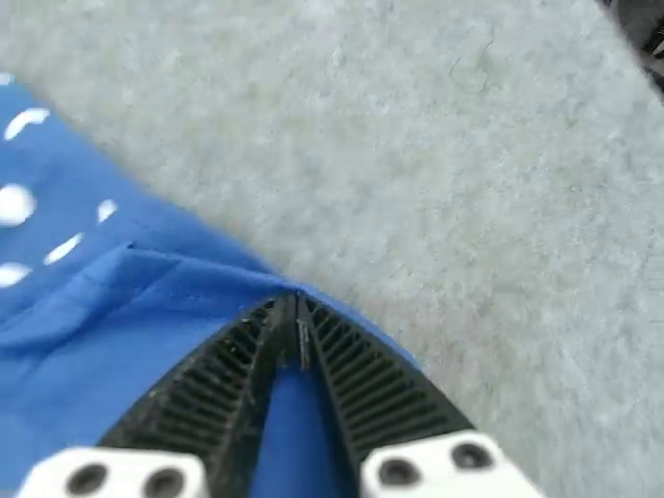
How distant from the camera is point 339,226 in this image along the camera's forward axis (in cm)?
17.5

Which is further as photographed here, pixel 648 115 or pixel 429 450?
pixel 648 115

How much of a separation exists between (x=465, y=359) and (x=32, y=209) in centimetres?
16.1

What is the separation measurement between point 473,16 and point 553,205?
0.285ft

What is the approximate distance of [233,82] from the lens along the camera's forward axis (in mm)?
164

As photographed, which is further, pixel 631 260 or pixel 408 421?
pixel 631 260

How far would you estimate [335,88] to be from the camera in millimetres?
176

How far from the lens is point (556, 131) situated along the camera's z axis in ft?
0.68

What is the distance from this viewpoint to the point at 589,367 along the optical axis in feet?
0.69

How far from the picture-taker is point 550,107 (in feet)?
0.68

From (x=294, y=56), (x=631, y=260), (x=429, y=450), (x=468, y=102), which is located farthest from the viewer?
(x=631, y=260)

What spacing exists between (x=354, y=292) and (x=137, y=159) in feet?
0.29

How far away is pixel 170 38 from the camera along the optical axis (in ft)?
0.52

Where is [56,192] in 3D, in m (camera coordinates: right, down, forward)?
(-0.079, -0.015, 0.139)

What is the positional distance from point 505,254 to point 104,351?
0.15 m

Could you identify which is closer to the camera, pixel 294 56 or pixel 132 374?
pixel 132 374

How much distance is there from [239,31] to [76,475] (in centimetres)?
14.4

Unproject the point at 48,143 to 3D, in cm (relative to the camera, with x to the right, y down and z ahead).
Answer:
(-8.5, -3.0, 14.4)

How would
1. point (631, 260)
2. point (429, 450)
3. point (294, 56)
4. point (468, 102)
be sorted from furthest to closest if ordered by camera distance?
point (631, 260)
point (468, 102)
point (294, 56)
point (429, 450)

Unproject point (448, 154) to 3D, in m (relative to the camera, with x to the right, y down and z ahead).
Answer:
(0.049, -0.036, 0.190)

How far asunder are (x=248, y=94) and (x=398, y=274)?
0.09 m

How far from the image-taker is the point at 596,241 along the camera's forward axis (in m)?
0.21

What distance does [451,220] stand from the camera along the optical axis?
189 mm
